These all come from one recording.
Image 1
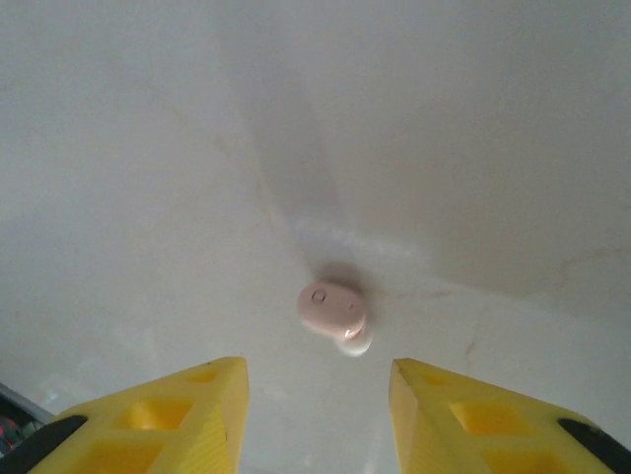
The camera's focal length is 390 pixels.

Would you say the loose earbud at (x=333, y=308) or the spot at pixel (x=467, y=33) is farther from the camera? the loose earbud at (x=333, y=308)
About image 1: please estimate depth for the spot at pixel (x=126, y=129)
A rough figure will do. 132 mm
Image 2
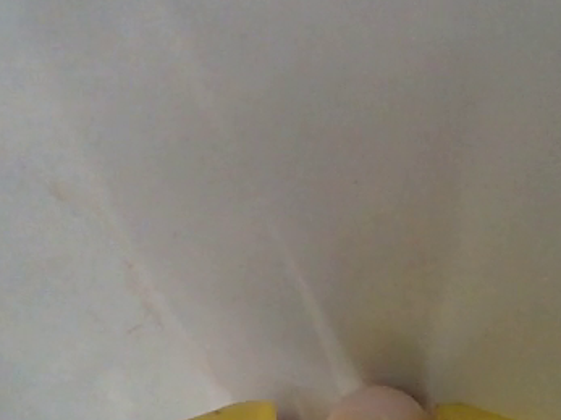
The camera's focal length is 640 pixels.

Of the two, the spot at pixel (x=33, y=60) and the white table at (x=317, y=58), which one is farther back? the spot at pixel (x=33, y=60)
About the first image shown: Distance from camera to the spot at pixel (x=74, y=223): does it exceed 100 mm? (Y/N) Y
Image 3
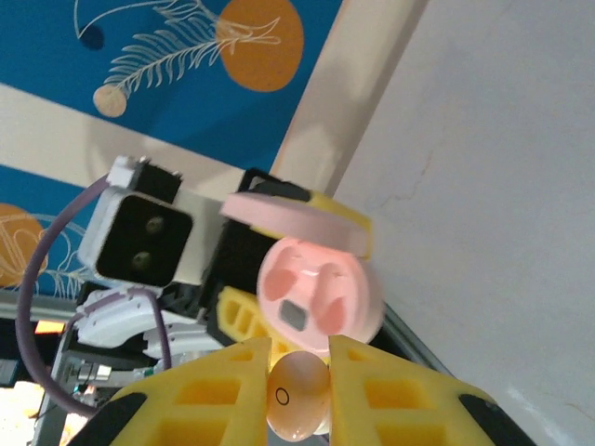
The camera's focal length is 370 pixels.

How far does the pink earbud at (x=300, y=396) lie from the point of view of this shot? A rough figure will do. 83 mm
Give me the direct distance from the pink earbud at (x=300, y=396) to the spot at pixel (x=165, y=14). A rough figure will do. 649 mm
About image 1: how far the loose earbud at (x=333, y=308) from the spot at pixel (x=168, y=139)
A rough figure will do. 76 mm
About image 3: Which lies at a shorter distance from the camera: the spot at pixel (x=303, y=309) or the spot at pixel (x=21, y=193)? the spot at pixel (x=303, y=309)
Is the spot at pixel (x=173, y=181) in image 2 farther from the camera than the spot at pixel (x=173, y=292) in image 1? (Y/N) N
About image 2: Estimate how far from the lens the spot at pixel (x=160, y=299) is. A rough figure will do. 112 mm
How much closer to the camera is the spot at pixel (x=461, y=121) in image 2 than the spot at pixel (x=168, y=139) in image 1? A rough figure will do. 58 mm
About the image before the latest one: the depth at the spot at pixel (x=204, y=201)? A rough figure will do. 95 mm
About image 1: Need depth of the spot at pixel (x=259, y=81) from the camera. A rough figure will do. 104 mm
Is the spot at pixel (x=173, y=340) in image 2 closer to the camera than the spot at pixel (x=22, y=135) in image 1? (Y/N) Y
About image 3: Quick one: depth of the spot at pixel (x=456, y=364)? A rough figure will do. 425 mm
